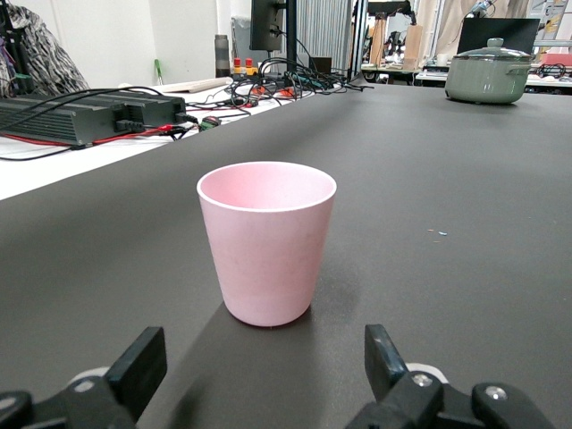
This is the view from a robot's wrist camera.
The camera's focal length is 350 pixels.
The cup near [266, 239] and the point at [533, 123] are 93.1 cm apart.
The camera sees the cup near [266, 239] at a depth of 16.9 cm.
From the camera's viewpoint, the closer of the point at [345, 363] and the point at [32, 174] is the point at [345, 363].
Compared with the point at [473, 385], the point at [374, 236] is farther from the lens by 13.7 cm.
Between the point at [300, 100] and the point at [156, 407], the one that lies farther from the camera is the point at [300, 100].
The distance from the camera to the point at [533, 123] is 83.5 cm.
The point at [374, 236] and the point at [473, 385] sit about 15.4 cm from each other.
